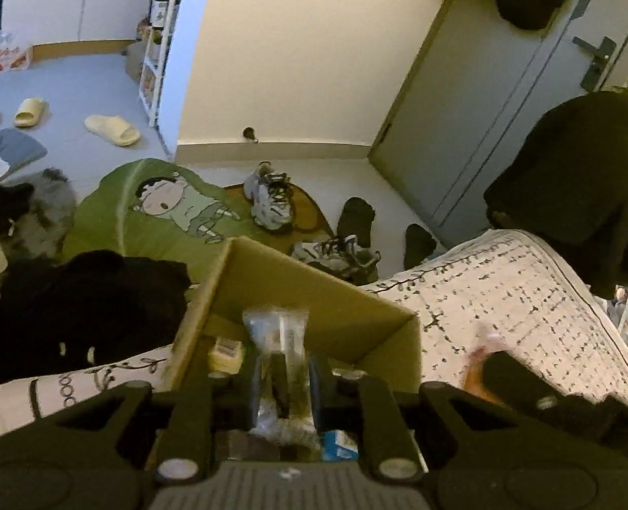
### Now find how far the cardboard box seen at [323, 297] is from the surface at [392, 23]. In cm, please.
It comes to 132.5cm.

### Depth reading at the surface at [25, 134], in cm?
101.0cm.

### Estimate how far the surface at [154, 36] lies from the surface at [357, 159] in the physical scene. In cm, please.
102.5cm or so.

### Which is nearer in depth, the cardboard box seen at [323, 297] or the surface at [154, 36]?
Closer: the cardboard box seen at [323, 297]

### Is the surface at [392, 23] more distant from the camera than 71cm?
Yes.

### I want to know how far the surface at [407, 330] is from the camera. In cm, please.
Its depth is about 27.4cm.

